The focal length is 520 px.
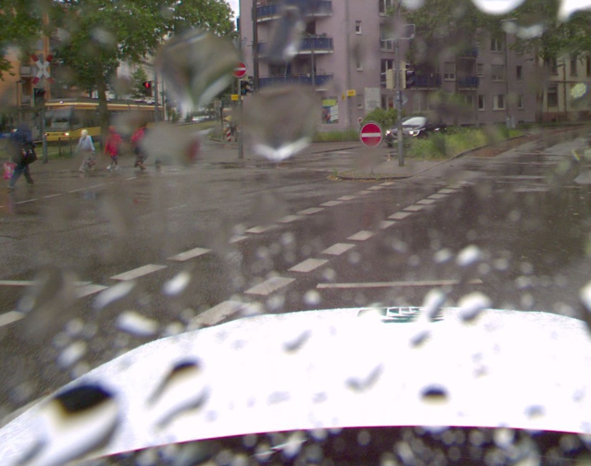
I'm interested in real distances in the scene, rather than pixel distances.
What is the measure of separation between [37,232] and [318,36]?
3262 cm

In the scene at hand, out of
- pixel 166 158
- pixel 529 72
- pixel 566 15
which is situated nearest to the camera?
pixel 166 158

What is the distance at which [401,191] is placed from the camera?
41.9 ft

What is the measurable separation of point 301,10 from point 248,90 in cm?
1985

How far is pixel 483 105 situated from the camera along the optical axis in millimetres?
44577

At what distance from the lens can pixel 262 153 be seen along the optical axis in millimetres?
20426

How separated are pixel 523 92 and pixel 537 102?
2512 mm

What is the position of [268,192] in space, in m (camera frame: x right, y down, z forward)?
(-0.49, -0.81, 10.76)

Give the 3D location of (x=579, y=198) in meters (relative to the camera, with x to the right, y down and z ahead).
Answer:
(5.03, -0.51, 8.62)

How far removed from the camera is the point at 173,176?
1461 cm

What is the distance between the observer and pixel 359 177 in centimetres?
1275

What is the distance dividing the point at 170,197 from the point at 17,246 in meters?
4.00

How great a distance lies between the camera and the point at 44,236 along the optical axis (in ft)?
26.5

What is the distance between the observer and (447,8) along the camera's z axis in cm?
3017

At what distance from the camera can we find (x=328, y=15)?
3631 centimetres

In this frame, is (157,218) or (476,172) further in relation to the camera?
(476,172)

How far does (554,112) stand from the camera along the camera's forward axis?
49.6m

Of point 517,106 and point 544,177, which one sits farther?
point 517,106

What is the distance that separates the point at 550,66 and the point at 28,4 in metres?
45.8

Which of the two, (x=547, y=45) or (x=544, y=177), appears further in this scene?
(x=547, y=45)

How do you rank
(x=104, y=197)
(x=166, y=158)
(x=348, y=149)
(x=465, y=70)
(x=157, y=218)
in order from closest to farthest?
(x=157, y=218), (x=348, y=149), (x=104, y=197), (x=166, y=158), (x=465, y=70)

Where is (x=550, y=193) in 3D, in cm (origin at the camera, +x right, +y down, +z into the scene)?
(480, -63, 921)

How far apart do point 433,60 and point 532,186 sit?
34.3 m
